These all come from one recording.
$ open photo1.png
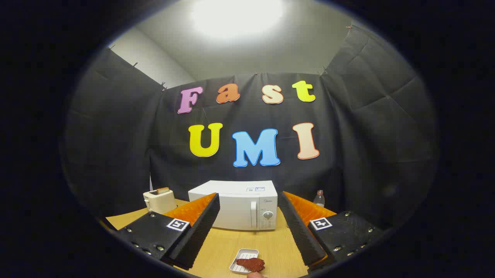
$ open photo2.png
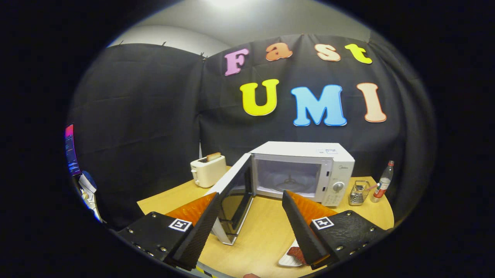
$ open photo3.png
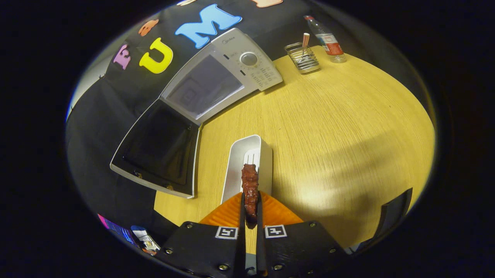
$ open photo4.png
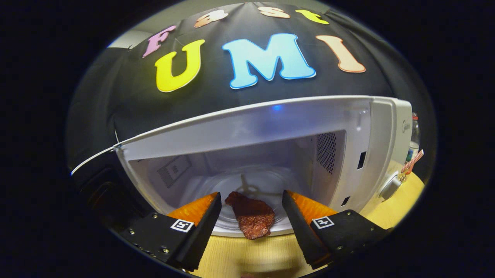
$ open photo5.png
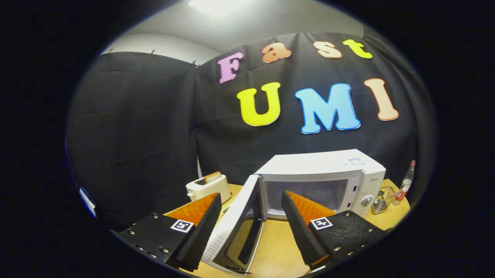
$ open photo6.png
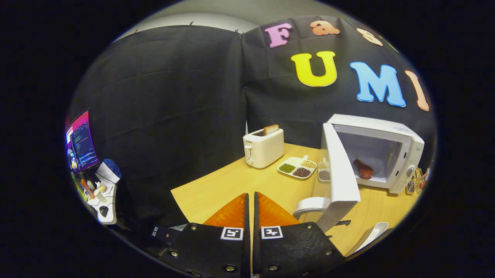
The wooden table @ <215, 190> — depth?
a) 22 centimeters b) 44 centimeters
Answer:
b) 44 centimeters
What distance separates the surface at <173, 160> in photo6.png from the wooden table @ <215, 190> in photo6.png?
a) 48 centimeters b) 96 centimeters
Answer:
a) 48 centimeters
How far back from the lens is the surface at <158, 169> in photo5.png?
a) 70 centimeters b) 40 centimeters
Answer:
a) 70 centimeters
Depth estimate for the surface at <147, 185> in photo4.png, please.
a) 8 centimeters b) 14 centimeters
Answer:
b) 14 centimeters
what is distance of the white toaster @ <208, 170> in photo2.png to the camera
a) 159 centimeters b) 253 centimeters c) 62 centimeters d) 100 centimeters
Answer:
c) 62 centimeters
